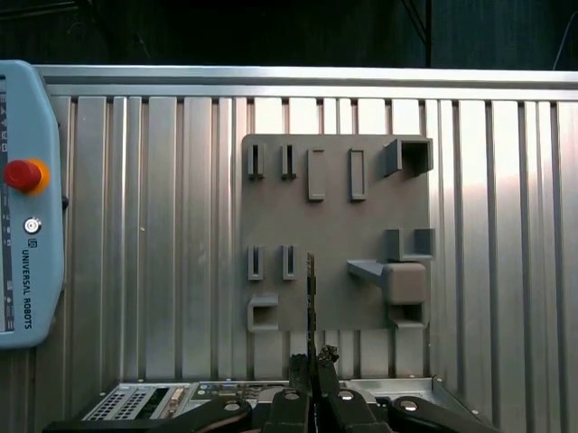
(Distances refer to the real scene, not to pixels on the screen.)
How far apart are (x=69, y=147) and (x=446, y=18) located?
4.526ft

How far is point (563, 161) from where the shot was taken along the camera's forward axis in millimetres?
415

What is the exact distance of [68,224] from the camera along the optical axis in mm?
391

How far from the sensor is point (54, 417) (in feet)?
1.252

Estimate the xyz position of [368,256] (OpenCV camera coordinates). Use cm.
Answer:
(9.0, 3.9, 39.6)

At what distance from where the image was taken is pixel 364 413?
0.320ft

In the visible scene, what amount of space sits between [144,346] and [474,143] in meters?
0.439

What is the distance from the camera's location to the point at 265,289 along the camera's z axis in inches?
15.39

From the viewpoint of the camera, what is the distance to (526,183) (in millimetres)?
413

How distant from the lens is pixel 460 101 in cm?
41.4

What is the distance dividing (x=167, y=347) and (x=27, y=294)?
149 millimetres

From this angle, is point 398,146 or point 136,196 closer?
point 398,146

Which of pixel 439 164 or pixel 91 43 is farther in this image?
pixel 91 43

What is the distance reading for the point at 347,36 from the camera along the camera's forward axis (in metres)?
1.259

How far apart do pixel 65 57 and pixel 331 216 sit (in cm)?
126.6

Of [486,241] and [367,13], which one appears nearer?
[486,241]

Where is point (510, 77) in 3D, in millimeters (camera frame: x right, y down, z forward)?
(262, -170, 416)
